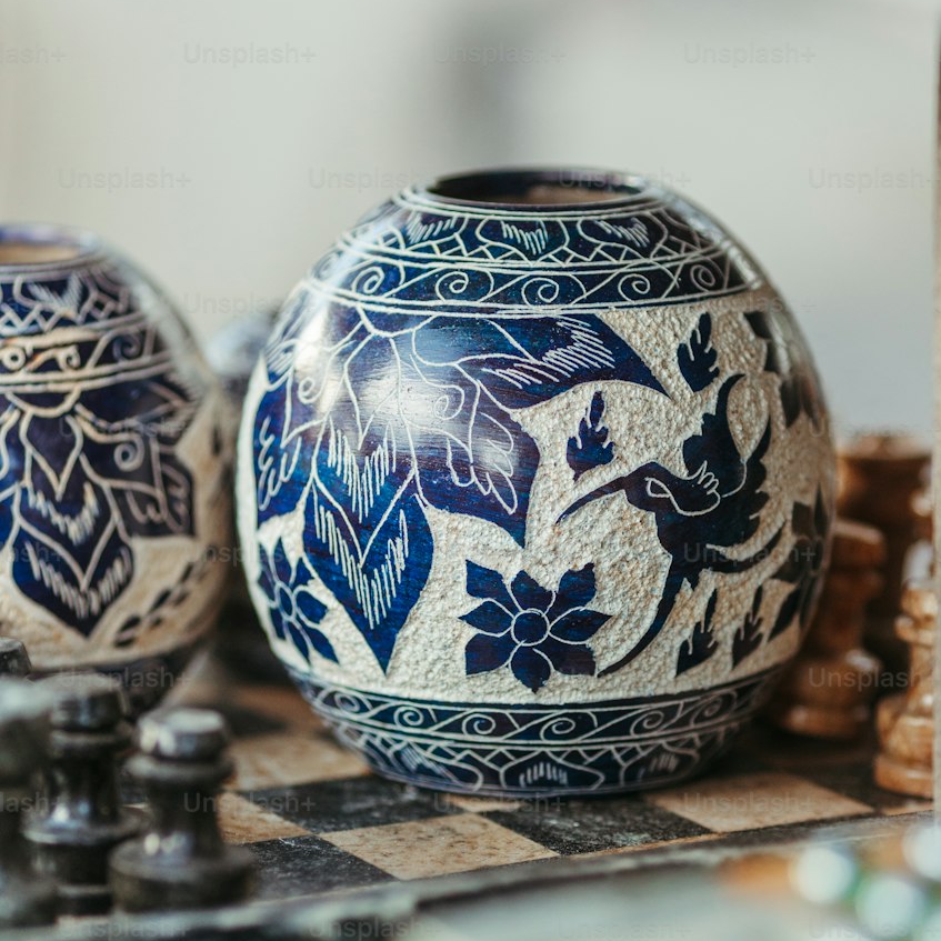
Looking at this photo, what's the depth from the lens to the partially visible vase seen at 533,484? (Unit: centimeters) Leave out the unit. 70.7
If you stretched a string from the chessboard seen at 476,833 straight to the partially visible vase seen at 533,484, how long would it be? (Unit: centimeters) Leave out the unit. 7.6
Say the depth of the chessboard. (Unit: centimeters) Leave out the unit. 73.2
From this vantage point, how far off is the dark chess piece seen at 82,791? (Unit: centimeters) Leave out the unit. 68.3
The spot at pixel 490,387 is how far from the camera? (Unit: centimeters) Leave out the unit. 71.1
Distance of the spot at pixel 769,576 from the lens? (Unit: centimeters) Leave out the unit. 73.4
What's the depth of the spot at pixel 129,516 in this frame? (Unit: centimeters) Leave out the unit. 76.3
